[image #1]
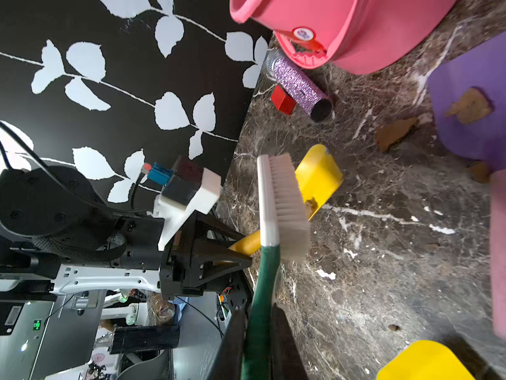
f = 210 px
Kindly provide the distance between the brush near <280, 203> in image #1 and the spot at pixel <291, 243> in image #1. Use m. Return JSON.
{"answer_m": 0.023}
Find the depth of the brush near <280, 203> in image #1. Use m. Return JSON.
{"answer_m": 0.128}
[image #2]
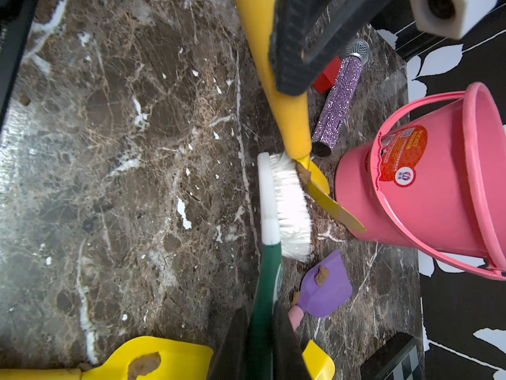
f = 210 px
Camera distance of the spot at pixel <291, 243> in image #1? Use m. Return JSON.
{"answer_m": 0.116}
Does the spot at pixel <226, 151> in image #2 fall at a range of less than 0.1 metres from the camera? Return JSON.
{"answer": false}
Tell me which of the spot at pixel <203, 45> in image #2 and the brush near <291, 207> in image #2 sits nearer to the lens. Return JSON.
{"answer": "brush near <291, 207> in image #2"}
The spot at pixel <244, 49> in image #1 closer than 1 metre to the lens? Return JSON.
{"answer": true}
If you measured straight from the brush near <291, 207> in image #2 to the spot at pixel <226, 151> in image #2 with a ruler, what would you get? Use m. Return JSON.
{"answer_m": 0.152}
